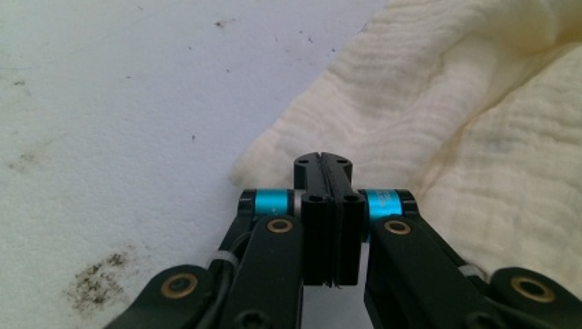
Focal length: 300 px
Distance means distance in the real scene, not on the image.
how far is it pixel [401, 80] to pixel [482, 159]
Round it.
Approx. 2 inches.

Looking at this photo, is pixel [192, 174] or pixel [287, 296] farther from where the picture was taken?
Pixel [192, 174].

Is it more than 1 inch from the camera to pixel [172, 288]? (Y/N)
Y.

